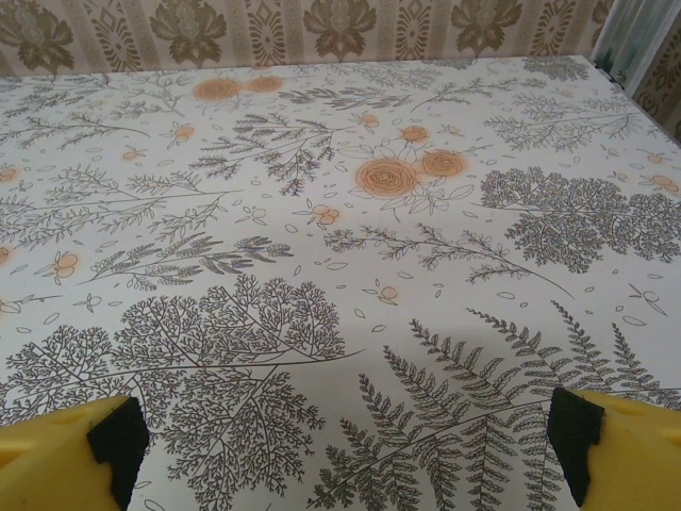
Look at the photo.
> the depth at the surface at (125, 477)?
Depth: 0.086 m.
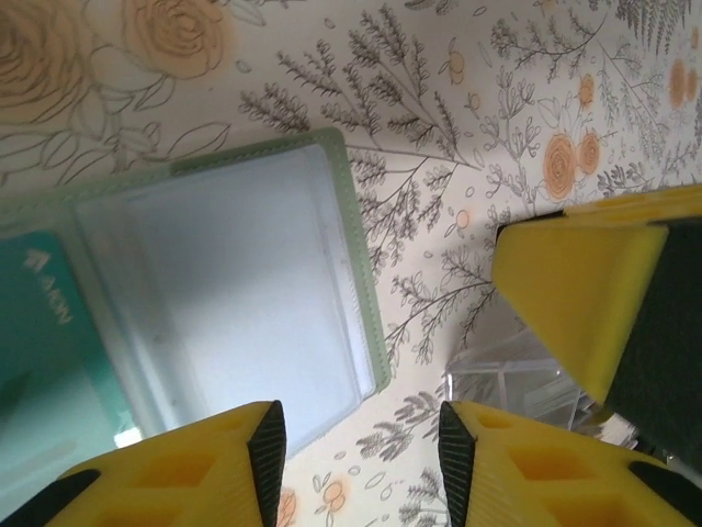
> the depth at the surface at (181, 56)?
Depth: 0.117 m.
